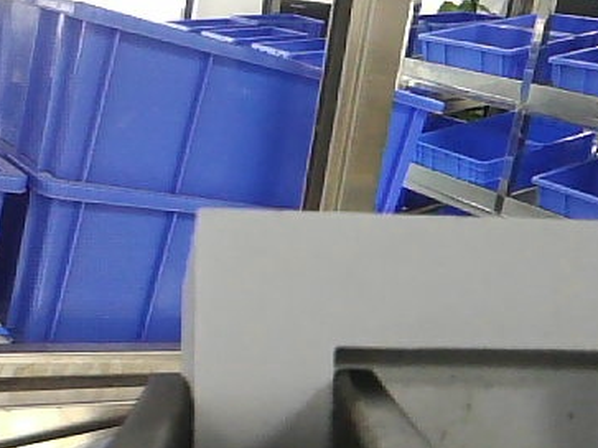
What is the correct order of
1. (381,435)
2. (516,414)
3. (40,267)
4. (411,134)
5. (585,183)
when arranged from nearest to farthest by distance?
(381,435) → (516,414) → (40,267) → (411,134) → (585,183)

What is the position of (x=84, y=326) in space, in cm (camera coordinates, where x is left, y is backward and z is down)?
(21.0, -79.3, 10.2)

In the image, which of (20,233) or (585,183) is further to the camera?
(585,183)

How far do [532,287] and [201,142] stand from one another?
2.311ft

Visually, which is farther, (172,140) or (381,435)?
(172,140)

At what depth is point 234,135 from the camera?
2.713 ft

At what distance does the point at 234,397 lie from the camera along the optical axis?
108mm

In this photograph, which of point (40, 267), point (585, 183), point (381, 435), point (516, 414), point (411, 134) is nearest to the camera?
point (381, 435)

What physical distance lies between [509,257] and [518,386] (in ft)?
0.066

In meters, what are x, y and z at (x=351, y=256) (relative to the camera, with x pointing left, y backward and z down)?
(-0.007, -0.113, 0.004)

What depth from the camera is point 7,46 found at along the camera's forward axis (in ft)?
2.794

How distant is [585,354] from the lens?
122 mm

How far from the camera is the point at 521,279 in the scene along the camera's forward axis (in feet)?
0.393

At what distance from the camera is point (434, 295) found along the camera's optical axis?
116 mm

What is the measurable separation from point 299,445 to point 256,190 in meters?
0.755

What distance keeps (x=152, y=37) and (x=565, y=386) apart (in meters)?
0.669

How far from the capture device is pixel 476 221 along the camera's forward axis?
0.392 feet

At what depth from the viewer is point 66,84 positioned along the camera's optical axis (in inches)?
28.90

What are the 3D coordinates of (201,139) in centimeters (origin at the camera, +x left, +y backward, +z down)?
(9.6, -80.6, -8.5)

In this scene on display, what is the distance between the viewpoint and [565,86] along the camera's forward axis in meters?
2.765

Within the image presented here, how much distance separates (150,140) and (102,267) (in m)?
0.132

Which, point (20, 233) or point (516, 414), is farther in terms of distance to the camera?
point (20, 233)

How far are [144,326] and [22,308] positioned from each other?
12.4 cm
